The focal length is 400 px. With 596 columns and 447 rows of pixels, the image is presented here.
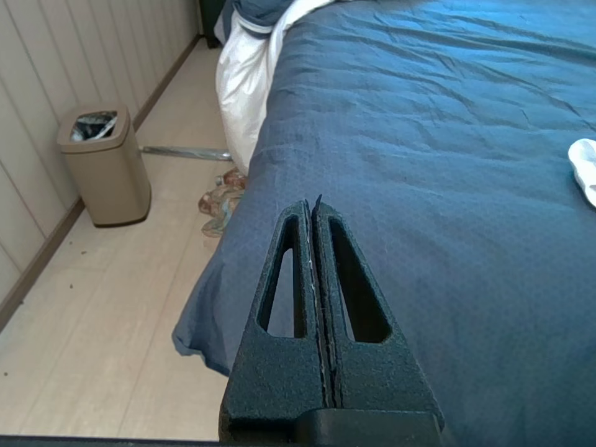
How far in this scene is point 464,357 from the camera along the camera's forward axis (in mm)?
349

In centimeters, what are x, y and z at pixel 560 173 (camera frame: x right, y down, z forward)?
(26.2, -5.0, 41.7)

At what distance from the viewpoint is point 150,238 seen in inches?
40.22

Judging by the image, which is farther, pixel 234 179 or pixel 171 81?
pixel 171 81

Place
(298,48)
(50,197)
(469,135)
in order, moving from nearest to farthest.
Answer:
(469,135) → (298,48) → (50,197)

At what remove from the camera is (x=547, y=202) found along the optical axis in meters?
0.388

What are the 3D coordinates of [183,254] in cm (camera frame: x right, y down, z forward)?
(-28.6, 7.8, 98.3)

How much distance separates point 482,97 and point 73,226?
99.5 centimetres

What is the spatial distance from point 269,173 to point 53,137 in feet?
2.683

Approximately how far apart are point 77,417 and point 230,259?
58.5 cm

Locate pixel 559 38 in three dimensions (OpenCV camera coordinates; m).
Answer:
(0.409, -0.291, 0.659)

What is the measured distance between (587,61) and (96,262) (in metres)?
1.037

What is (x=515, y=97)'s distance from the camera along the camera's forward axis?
0.531 metres

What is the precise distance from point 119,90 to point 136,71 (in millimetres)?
142

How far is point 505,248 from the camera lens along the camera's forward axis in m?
0.359

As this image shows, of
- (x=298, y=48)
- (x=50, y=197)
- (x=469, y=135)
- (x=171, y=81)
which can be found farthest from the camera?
(x=171, y=81)

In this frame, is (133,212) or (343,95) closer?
(343,95)

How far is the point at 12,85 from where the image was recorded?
2.728 ft

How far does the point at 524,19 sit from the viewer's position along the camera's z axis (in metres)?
0.722

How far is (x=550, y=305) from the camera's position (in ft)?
1.124

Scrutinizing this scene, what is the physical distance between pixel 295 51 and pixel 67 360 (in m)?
0.737

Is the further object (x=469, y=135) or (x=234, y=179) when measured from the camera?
(x=234, y=179)

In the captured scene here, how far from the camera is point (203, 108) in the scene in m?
1.474
